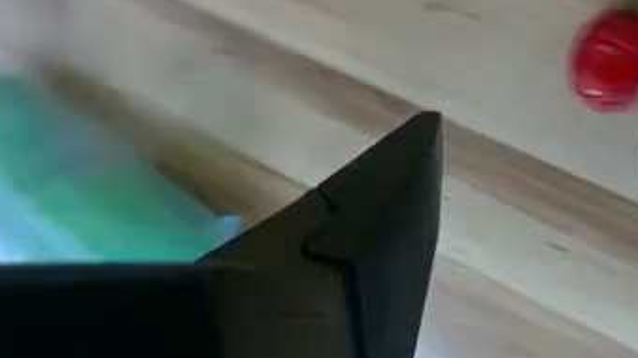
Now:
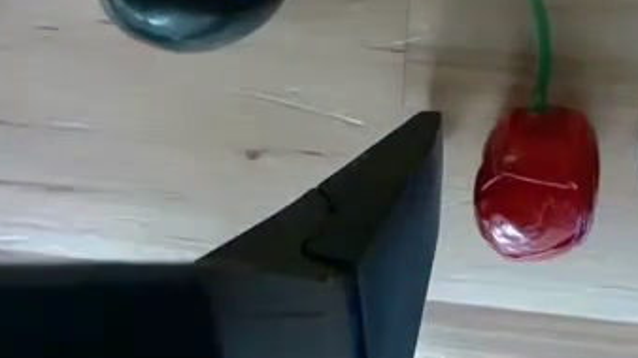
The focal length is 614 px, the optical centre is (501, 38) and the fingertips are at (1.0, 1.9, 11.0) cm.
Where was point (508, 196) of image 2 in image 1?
[592, 60]
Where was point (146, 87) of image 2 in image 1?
out of view
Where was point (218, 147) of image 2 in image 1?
out of view
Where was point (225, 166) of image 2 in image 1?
[411, 11]
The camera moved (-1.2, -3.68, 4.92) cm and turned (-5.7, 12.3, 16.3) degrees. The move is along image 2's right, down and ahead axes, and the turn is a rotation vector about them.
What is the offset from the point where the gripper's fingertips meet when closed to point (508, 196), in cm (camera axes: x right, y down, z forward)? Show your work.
Same point in image 1: (592, 60)
Lens distortion: small
Without the rotation = (592, 60) rotated by (5.7, -12.3, -16.3) degrees = (455, -8)
Shift in y = -8 - 196 = -204 px
Pixels from centre = -8 - 38 = -46 px
Depth = (focal length × move down - pixels from centre × move ahead) / shift = (614 × (-3.68) - (-46) × 4.92) / (-204) = (-2259.52 - (-226.32)) / (-204) = -2033.2 / (-204) = 10.0 cm
Right of the camera = (x - centre x) × depth / focal length = (508 - 501) × 10.0 / 614 = 0.1 cm
Down from the camera = (y - centre y) × depth / focal length = (196 - 38) × 10.0 / 614 = 2.6 cm
From the fingertips = (right, down, depth) - fingertips = (0.1, 2.6, 10.0) - (1.0, 1.9, 11.0) = (-0.9, 0.7, -1.0) cm
Between the fingers? yes
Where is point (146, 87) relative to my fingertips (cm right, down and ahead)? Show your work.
Same point in image 1: out of view, so can't triangulate
Depth by eye ≈ 11.2 cm
Right of the camera = (x - centre x) × depth / focal length = (146 - 501) × 11.2 / 614 = -6.5 cm
Down from the camera = (y - centre y) × depth / focal length = (87 - 38) × 11.2 / 614 = 0.9 cm
From the fingertips = (right, down, depth) - fingertips = (-6.5, 0.9, 11.2) - (1.0, 1.9, 11.0) = (-7.5, -1.0, 0.2) cm
Between the fingers? no
